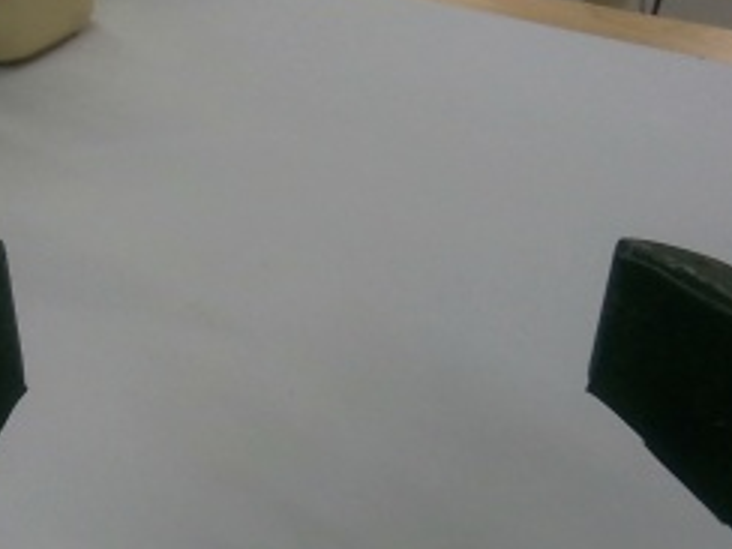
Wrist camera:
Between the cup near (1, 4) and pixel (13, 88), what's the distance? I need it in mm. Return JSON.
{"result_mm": 43}
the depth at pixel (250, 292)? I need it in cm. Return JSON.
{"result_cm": 23.5}
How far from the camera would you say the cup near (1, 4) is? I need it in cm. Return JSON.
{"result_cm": 32.0}
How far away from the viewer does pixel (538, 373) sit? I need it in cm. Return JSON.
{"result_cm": 22.0}
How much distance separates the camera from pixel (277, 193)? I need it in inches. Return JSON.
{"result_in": 11.0}
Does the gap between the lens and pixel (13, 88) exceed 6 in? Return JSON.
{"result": true}
